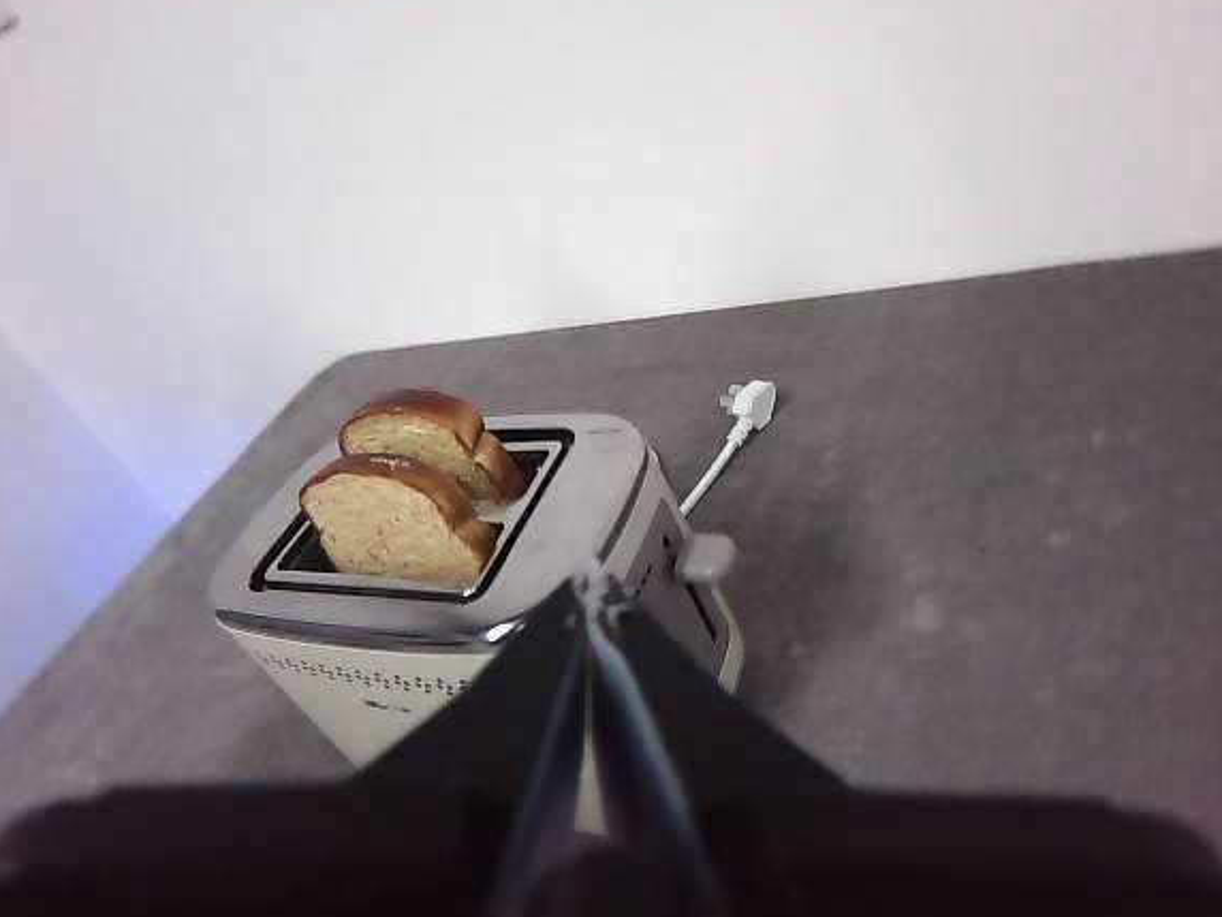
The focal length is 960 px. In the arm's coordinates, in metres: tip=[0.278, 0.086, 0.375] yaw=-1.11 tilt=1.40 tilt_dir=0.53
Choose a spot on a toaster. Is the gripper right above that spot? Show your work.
Toaster: pixel (368, 653)
Where the gripper would land: below the picture
Gap right in the picture: about -0.184 m
Gap up in the picture: about 0.233 m
Picture right, in the arm's axes = (cos(yaw), sin(yaw)) = (cos(-1.11), sin(-1.11)) = (0.445, -0.896)
Picture up, in the arm's axes = (-sin(yaw), cos(yaw)) = (0.896, 0.445)
Move = gap right * picture right + gap up * picture up = -0.184 * (0.445, -0.896) + 0.233 * (0.896, 0.445) = (0.127, 0.269) m
New position = tip + move = (0.278, 0.086) + (0.127, 0.269) = (0.405, 0.355) m
Length of the move = sqrt(0.127^2 + 0.269^2) = 0.297 m
Lined up (within 0.02 m)? 0.297 >= 0.02, so no
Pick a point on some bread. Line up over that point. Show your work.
Bread: pixel (392, 516)
Where the gripper would land: below the picture
Gap right in the picture: about -0.161 m
Gap up in the picture: about 0.280 m
Picture right, in the arm's axes = (cos(yaw), sin(yaw)) = (cos(-1.11), sin(-1.11)) = (0.445, -0.896)
Picture up, in the arm's axes = (-sin(yaw), cos(yaw)) = (0.896, 0.445)
Move = gap right * picture right + gap up * picture up = -0.161 * (0.445, -0.896) + 0.280 * (0.896, 0.445) = (0.179, 0.269) m
New position = tip + move = (0.278, 0.086) + (0.179, 0.269) = (0.457, 0.355) m
Length of the move = sqrt(0.179^2 + 0.269^2) = 0.323 m
Lined up before the move (within 0.02 m)? 0.323 >= 0.02, so no
